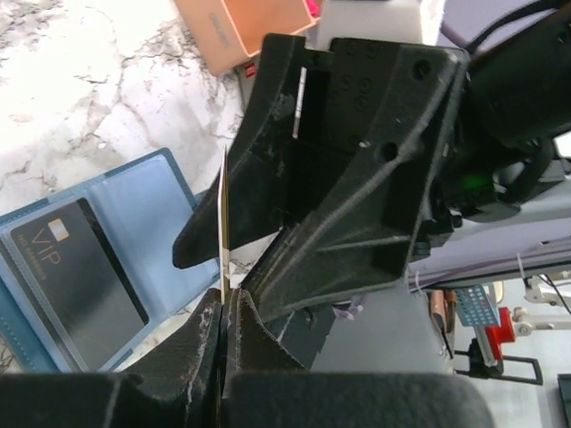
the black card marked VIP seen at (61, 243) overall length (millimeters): 84
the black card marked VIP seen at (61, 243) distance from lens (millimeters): 230
